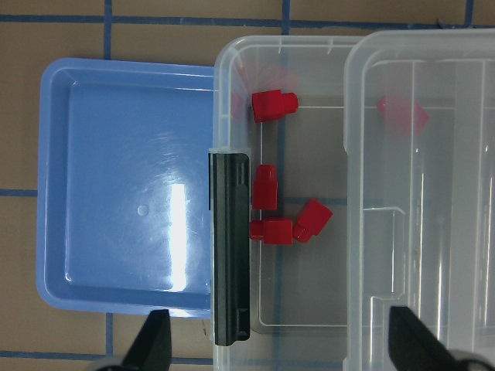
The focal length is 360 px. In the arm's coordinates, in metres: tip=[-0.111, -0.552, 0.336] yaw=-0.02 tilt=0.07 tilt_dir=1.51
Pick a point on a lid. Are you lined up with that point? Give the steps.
Lid: at (126, 125)
Spot straight below the gripper: (260, 223)
Offset right in the image ≈ -0.177 m
Offset up in the image ≈ 0.131 m
Image right, in the arm's axes = (cos(yaw), sin(yaw)) = (cos(-0.02), sin(-0.02)) = (1.000, -0.020)
Image up, in the arm's axes = (-sin(yaw), cos(yaw)) = (0.020, 1.000)
Move = offset right * image right + offset up * image up = -0.177 * (1.000, -0.020) + 0.131 * (0.020, 1.000) = (-0.174, 0.135) m
Target = tip + move = (-0.111, -0.552) + (-0.174, 0.135) = (-0.285, -0.417) m
Length of the move = sqrt((-0.174)^2 + 0.135^2) = 0.220 m
Lined up (within 0.02 m)? 0.220 >= 0.02, so no
